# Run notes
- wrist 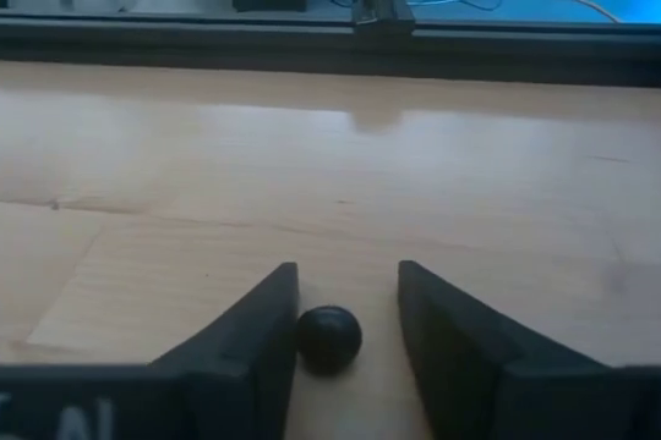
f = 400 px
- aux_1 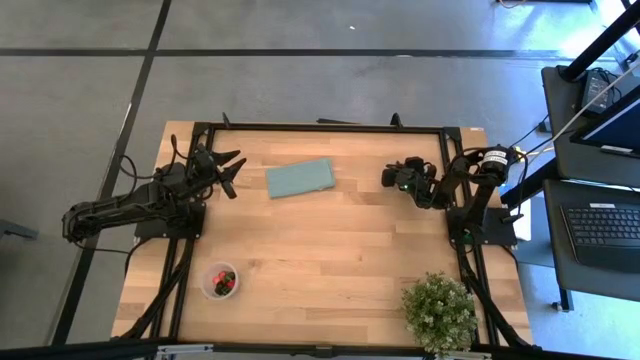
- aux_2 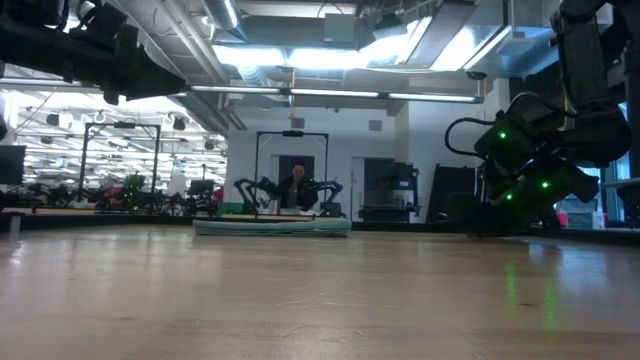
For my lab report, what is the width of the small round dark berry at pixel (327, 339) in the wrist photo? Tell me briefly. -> 1.4 centimeters or so.
